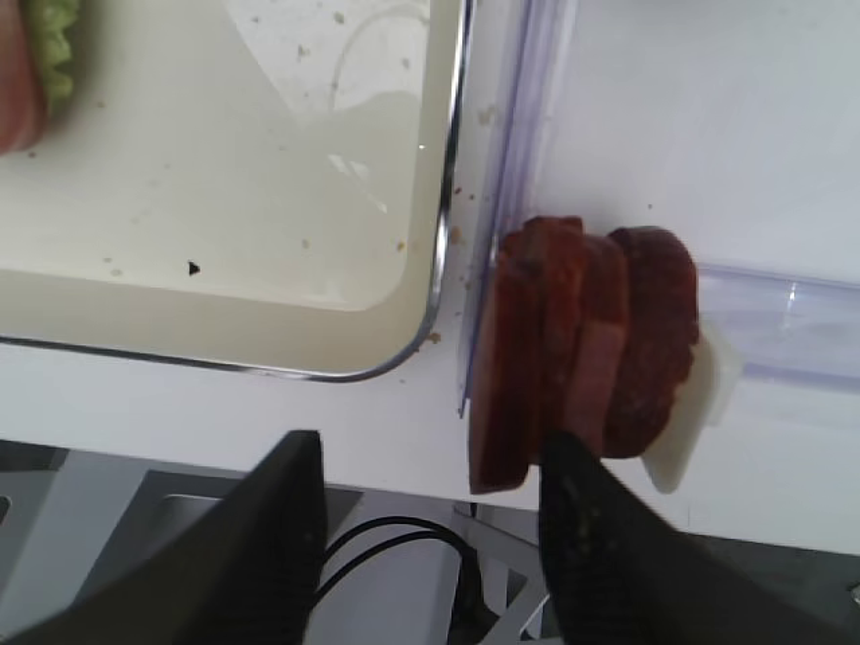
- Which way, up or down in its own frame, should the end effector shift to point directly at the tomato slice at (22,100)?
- Up.
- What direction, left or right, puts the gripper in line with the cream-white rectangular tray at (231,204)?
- Left.
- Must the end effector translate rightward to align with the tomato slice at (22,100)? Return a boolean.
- False
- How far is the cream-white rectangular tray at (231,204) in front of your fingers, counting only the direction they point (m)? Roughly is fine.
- About 0.09 m.
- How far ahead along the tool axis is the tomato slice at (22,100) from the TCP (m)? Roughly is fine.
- About 0.07 m.
